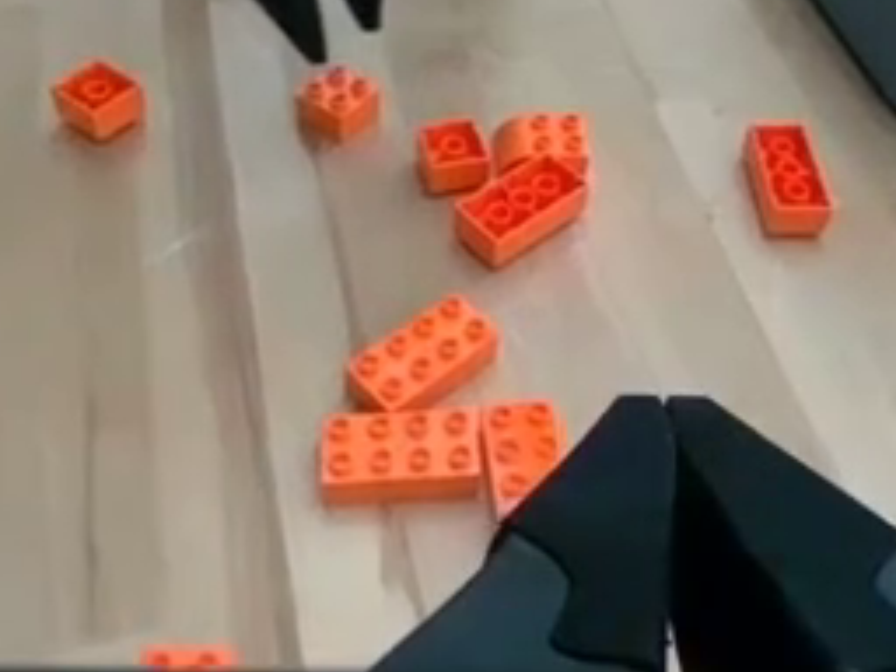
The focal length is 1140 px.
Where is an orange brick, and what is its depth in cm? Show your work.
Pixel: (432, 355)
Edge pixels: (360, 401), (486, 318)
Size in the image = √((486 − 360)² + (401 − 318)²) = 151 px
Real size ≈ 6.7 cm
Depth = focal length × real size ÷ size in the image = 1140 × 6.7 ÷ 151 = 50.6 cm
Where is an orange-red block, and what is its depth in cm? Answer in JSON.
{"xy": [789, 190], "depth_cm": 58.6}
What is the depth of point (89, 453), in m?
0.466
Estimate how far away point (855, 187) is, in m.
0.622
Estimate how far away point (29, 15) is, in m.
0.644
